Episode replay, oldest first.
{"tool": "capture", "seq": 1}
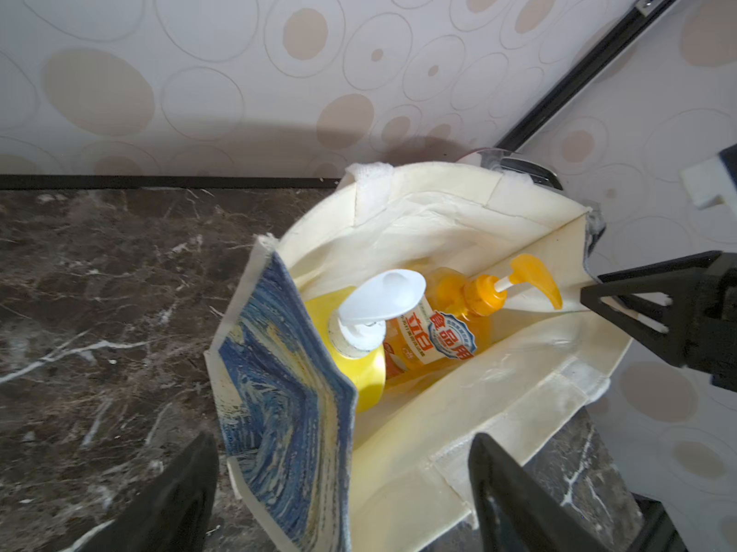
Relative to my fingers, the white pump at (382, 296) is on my right.
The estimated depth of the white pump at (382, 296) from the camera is 6.2 in.
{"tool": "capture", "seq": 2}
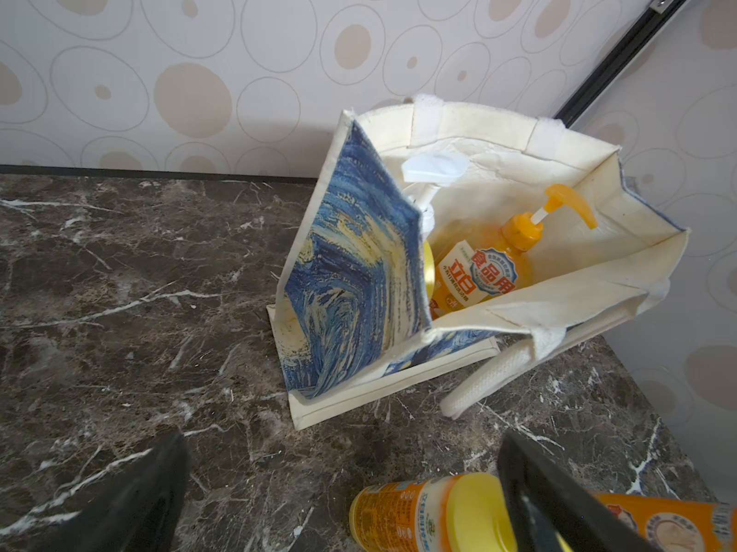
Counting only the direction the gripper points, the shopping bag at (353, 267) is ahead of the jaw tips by 6.2 in.
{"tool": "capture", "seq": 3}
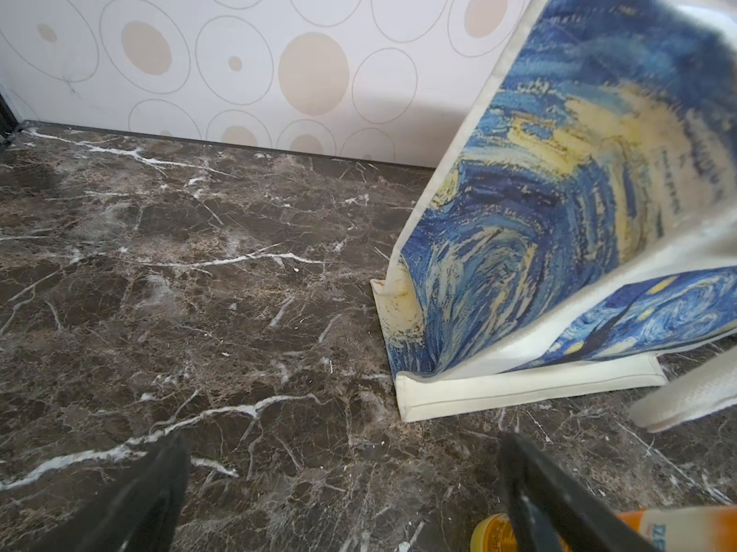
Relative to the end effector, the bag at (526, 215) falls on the right.
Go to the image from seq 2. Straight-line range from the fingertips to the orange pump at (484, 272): 11.6 in.
